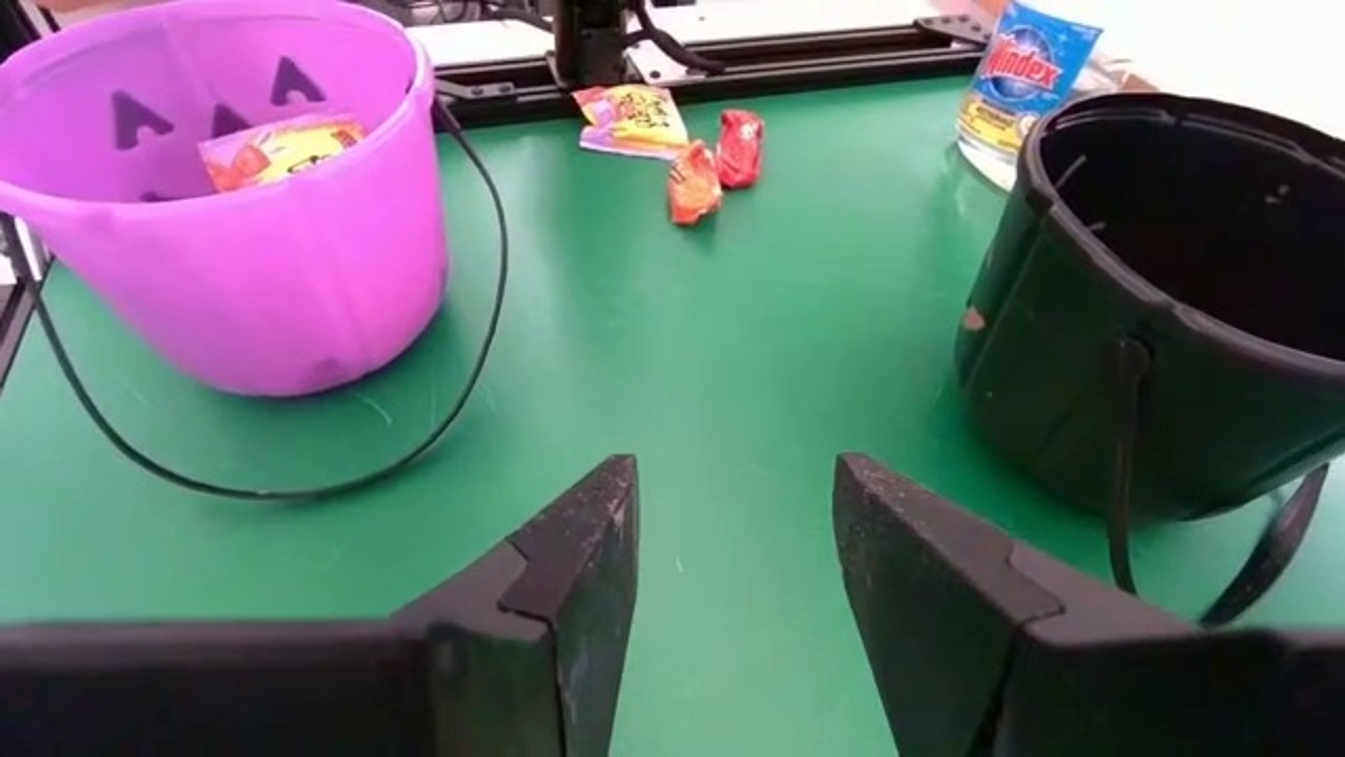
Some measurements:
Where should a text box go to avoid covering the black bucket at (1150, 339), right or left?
left

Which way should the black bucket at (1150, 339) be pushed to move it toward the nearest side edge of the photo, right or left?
right

